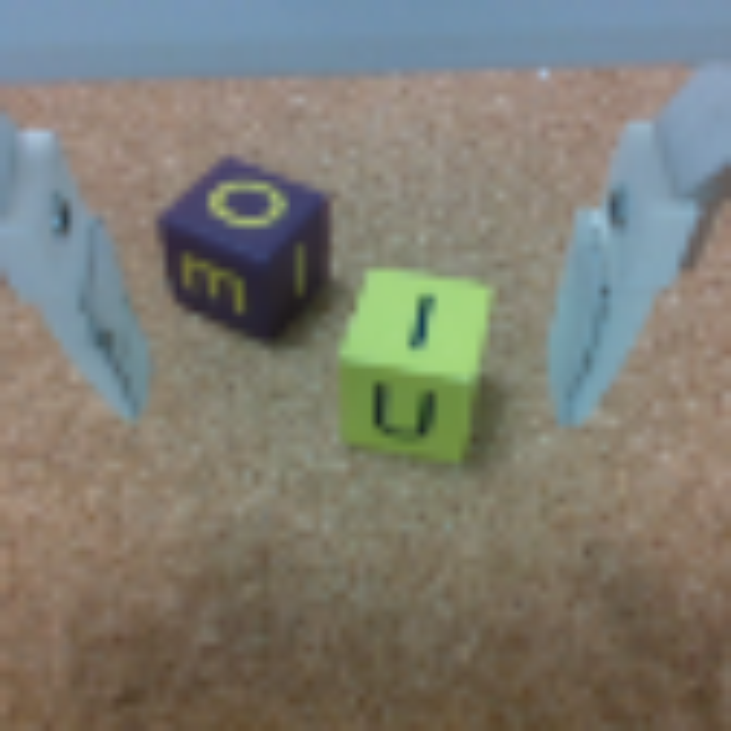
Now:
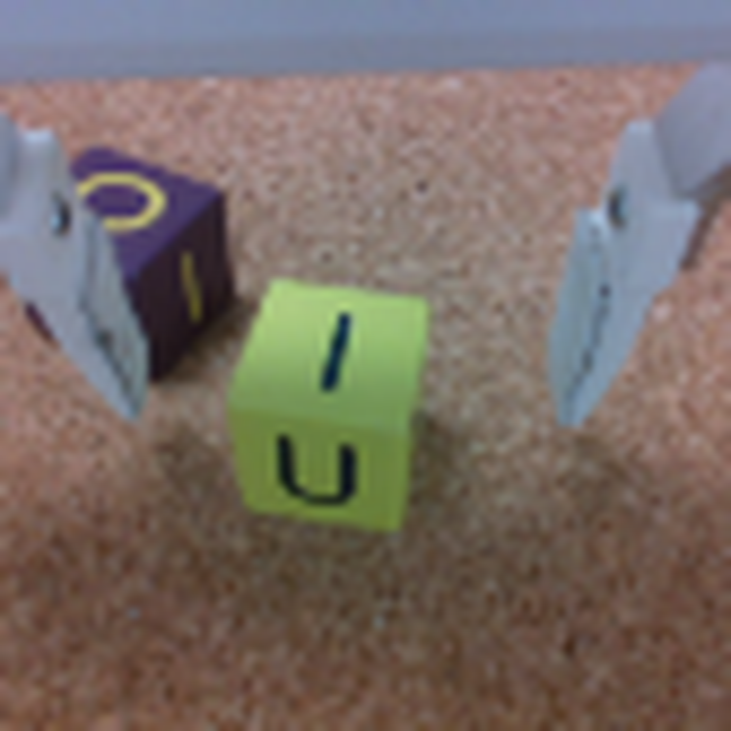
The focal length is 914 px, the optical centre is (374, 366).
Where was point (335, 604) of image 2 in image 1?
[413, 511]
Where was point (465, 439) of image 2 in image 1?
[511, 396]
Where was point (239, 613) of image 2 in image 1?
[341, 516]
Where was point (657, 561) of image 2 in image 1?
[659, 490]
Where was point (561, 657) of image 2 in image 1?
[582, 556]
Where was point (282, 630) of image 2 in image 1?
[374, 529]
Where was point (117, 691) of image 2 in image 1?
[255, 566]
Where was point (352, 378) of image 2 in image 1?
[434, 340]
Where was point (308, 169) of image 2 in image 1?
[384, 175]
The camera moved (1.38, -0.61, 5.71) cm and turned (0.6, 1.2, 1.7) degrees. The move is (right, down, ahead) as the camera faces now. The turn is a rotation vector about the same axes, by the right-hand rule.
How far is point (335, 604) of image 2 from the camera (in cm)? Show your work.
In image 1: (413, 511)
Lens distortion: small
Corrected for the turn = (413, 511) rotated by (-0.6, -1.2, -1.7) degrees = (398, 520)
Shift in y = 520 - 604 = -84 px
Pixels from centre = 520 - 366 = 154 px
Depth = (focal length * move down - pixels from centre * move ahead) / shift = (914 * (-0.61) - 154 * 5.71) / (-84) = (-557.54 - 879.34) / (-84) = -1436.88 / (-84) = 17.1 cm
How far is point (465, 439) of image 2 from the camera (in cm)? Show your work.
In image 1: (511, 396)
Lens distortion: small
Corrected for the turn = (511, 396) rotated by (-0.6, -1.2, -1.7) degrees = (493, 402)
Shift in y = 402 - 439 = -37 px
Pixels from centre = 402 - 366 = 36 px
Depth = (focal length * move down - pixels from centre * move ahead) / shift = (914 * (-0.61) - 36 * 5.71) / (-37) = (-557.54 - 205.56) / (-37) = -763.1 / (-37) = 20.6 cm
